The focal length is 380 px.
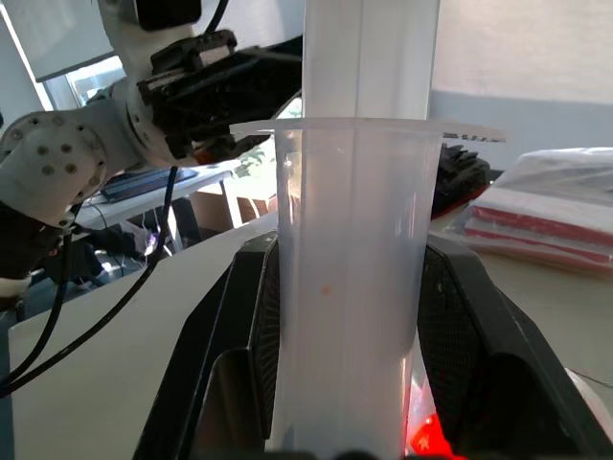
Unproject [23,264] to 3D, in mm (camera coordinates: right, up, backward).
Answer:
(-183, -22, -246)

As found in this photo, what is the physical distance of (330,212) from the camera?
7.8 centimetres

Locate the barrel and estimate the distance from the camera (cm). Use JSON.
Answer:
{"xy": [350, 288], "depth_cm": 8.1}

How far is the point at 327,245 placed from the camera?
8.0 centimetres

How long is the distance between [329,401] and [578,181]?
0.550 meters

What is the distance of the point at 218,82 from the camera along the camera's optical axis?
173 millimetres

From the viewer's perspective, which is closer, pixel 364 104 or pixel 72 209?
pixel 364 104

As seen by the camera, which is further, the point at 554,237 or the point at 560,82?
the point at 560,82

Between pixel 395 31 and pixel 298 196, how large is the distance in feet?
0.126

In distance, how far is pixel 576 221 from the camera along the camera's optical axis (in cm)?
41.6

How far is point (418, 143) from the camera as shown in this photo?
0.075 metres

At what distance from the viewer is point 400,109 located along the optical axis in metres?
0.079

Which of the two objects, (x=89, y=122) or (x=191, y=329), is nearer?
(x=191, y=329)

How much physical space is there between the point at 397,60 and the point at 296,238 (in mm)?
42

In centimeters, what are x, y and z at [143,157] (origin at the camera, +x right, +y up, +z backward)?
(-10.5, 4.8, -25.1)

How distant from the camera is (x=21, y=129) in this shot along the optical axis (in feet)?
0.750

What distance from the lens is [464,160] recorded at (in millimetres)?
679

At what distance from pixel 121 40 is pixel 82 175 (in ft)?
0.283
